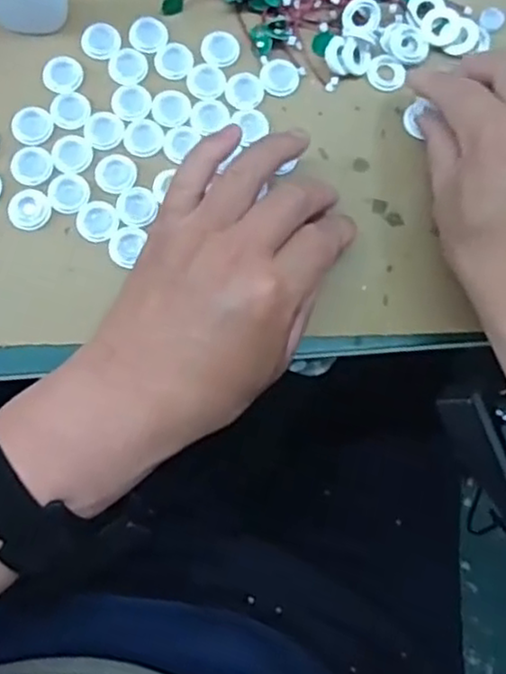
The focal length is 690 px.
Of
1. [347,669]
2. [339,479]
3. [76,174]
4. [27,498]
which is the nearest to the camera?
[27,498]

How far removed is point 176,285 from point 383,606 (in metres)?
0.32

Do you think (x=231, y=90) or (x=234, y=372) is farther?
(x=231, y=90)

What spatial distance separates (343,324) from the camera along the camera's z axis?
39.0 centimetres

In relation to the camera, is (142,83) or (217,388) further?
(142,83)

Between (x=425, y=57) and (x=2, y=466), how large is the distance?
1.070 feet

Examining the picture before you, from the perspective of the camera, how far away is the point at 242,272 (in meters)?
0.31

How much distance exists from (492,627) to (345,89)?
3.103 feet

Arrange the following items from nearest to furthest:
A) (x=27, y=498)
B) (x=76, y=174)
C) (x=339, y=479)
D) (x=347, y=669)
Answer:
(x=27, y=498) < (x=76, y=174) < (x=347, y=669) < (x=339, y=479)

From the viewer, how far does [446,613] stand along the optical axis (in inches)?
23.25

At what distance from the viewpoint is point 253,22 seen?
15.80 inches

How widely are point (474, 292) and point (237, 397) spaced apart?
12.8 centimetres

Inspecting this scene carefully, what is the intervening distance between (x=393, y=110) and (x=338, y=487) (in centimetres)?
32.9

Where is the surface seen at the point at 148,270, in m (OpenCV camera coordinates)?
(-0.052, -0.034, 0.338)

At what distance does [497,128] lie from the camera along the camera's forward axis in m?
0.32

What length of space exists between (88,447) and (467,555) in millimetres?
926

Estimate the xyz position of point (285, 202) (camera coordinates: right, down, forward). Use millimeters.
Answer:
(16, -67, 334)

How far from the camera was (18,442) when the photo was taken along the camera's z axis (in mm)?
322

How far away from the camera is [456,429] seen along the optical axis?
1.271 feet

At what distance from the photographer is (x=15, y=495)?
313 millimetres

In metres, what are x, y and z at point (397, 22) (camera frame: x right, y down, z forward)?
(0.089, -0.193, 0.405)

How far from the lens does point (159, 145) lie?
387 mm

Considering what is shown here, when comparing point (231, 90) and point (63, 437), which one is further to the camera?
point (231, 90)
